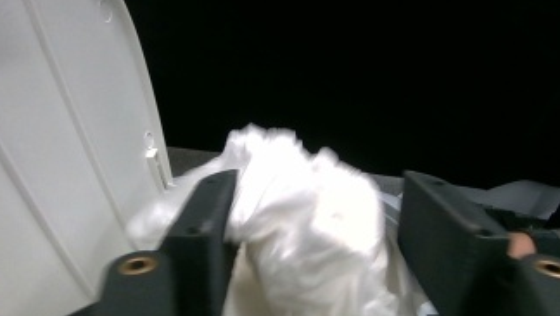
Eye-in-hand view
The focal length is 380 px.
Input: Pixel 201,311: less than 4 cm from camera? (yes/no)
Output: no
Input: Tell me which of pixel 358,135 and pixel 83,18 sits nearer to the lens.
Output: pixel 83,18
Input: What depth does the camera see pixel 394,137 at?
Output: approximately 128 cm
Input: Compare pixel 540,211 with pixel 97,120: which one is closer to the camera?
Output: pixel 97,120
Input: the depth at pixel 284,125?
Output: approximately 132 cm
Input: distance from pixel 358,135 to pixel 97,120?
Output: approximately 121 cm
